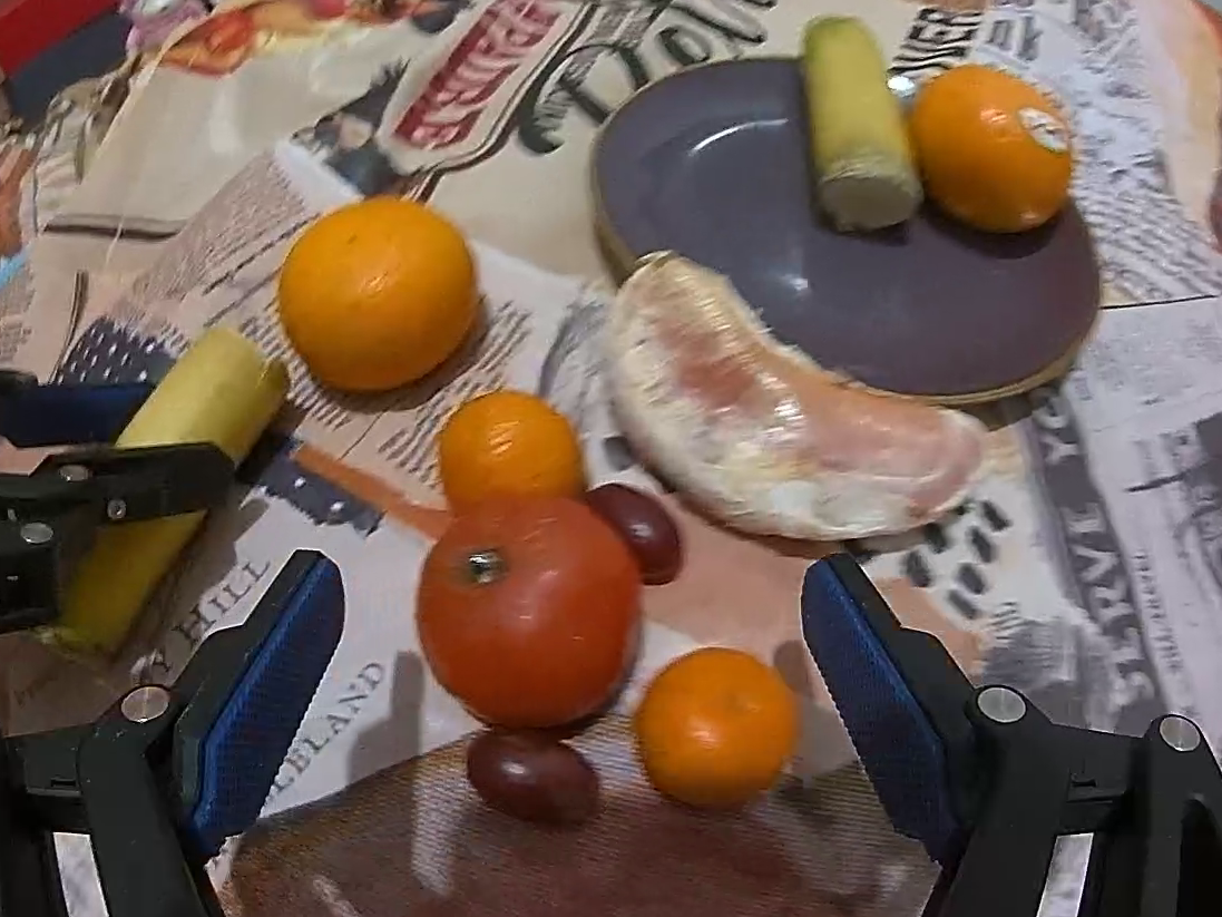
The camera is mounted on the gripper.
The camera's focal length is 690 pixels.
If the tomato @ x=530, y=587 were moved to exactly where the orange @ x=381, y=281 is, would it look smaller in the photo? Answer: yes
If you swept your eyes up from the bottom edge of the picture, which of the tomato @ x=530, y=587 or the orange @ x=381, y=281 would you come to first? Answer: the tomato
Cutting a taut straight cable from the camera to each object, which object, the orange @ x=381, y=281 or the tomato @ x=530, y=587, gets the shorter cable? Answer: the tomato
